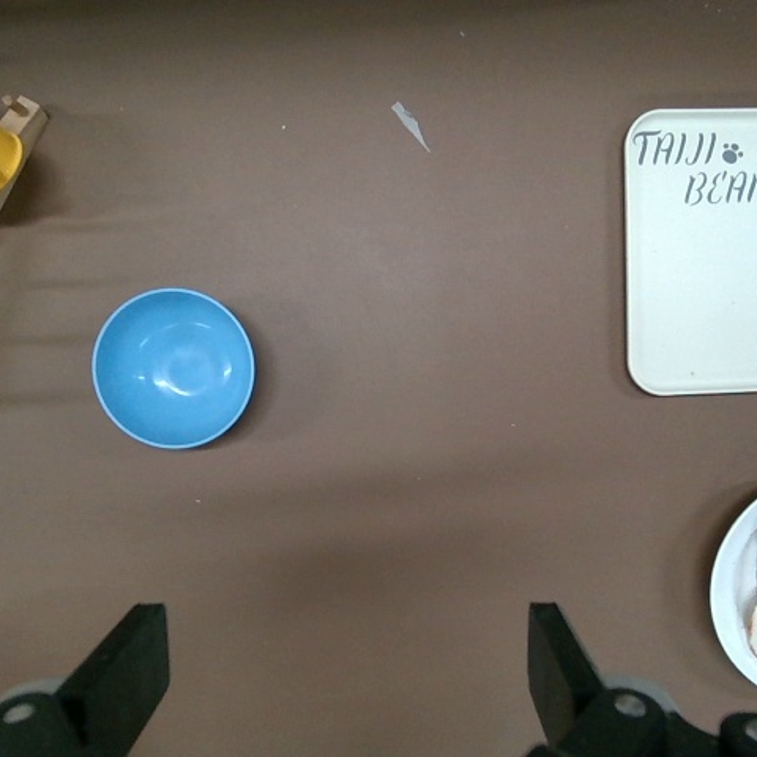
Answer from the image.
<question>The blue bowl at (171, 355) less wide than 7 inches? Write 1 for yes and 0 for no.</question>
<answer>1</answer>
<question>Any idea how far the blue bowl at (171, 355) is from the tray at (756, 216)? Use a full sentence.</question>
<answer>The segment joining the blue bowl at (171, 355) and the tray at (756, 216) has a length of 21.9 inches.</answer>
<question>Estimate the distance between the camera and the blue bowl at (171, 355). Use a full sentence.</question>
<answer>In camera coordinates, the blue bowl at (171, 355) has a depth of 21.4 inches.</answer>
